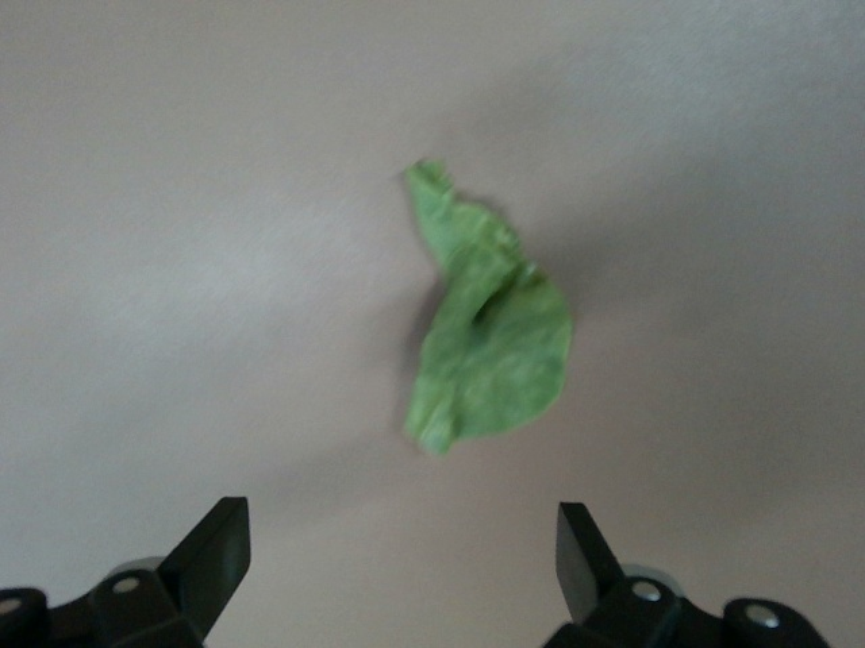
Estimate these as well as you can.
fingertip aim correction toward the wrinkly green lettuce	Right by 3.9 cm, then up by 4.3 cm.
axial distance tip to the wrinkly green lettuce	10.2 cm.
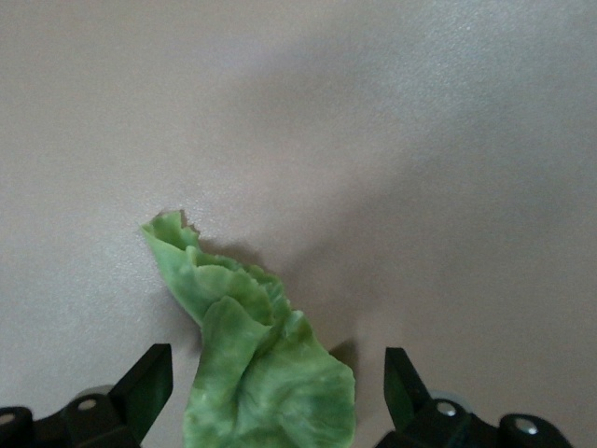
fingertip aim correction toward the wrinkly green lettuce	Left by 0.4 cm, then down by 0.5 cm.
